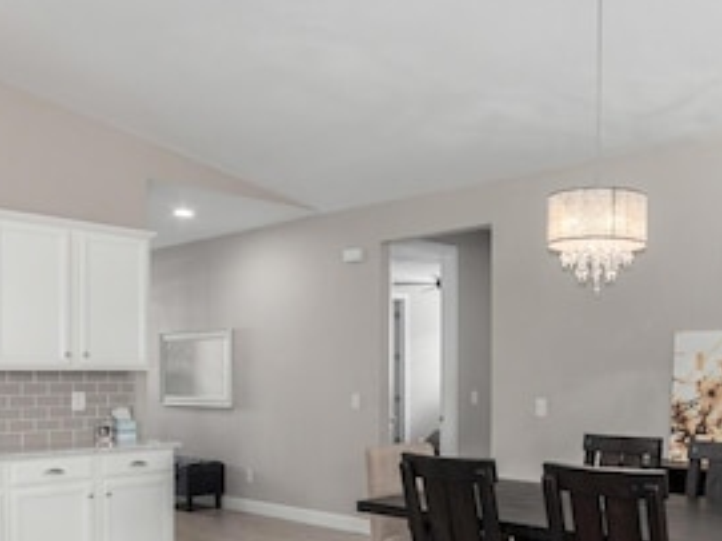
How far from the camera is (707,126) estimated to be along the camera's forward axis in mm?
4622

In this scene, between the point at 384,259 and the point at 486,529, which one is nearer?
the point at 486,529

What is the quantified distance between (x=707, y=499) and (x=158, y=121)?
4202mm

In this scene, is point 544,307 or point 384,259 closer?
point 544,307

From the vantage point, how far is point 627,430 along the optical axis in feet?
16.1

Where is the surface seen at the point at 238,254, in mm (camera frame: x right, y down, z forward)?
(-1089, -112, 8146)

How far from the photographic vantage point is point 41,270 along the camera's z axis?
17.5 ft

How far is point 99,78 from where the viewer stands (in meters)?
5.41

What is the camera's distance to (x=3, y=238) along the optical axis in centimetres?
521

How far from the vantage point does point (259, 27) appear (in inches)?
178

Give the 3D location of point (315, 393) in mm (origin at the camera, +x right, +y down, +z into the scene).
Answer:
(-359, 1052, 7144)

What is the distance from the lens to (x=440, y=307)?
8.65 m

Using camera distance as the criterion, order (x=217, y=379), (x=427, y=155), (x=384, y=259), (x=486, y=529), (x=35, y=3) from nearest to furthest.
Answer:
(x=486, y=529) → (x=35, y=3) → (x=427, y=155) → (x=384, y=259) → (x=217, y=379)

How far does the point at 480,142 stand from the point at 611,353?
1567 millimetres

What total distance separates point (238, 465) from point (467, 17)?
17.0ft

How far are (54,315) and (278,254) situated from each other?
2.62 metres

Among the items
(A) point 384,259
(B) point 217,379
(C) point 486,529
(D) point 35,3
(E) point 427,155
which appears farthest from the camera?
(B) point 217,379

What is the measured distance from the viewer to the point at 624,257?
340 centimetres

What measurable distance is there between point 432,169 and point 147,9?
2.15 m

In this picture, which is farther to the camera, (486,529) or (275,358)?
(275,358)

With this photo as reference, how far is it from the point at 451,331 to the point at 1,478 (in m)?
4.26

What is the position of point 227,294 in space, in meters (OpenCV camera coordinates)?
(-1.21, 0.26, 8.22)

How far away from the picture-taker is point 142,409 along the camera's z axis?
5.90m
